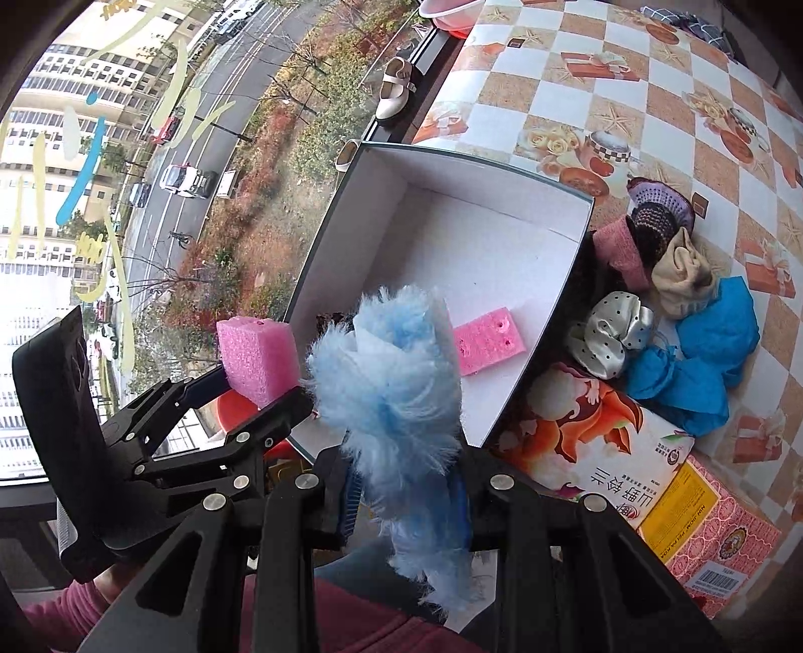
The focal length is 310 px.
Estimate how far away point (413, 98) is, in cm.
71.4
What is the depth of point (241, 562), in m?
0.056
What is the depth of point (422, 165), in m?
0.245
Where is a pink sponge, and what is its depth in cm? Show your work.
Location: (489, 338)
Opposite edges: (475, 319), (494, 363)
Size in pixels = √((494 - 475)² + (363 - 319)²) = 48 px
Real size ≈ 4.2 cm
Distance from the camera = focal length × real size / size in pixels = 310 × 4.2 / 48 = 27.1 cm
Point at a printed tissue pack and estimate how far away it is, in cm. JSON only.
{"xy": [578, 436], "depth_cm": 19.1}
